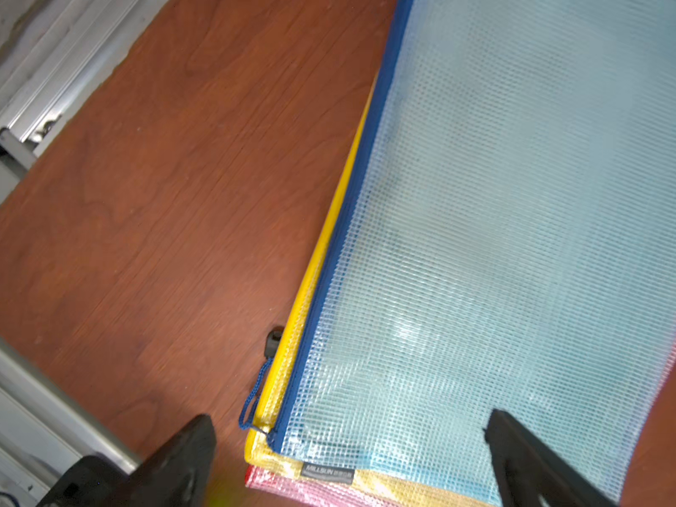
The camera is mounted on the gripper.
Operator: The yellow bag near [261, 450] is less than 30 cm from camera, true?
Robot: yes
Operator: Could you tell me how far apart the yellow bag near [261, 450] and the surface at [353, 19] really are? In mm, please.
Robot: 253 mm
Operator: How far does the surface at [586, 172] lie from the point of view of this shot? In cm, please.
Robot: 16.9 cm
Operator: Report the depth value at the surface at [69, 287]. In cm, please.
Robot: 19.4 cm
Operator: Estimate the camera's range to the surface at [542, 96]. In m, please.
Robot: 0.166 m
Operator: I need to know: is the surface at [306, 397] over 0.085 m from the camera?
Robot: yes
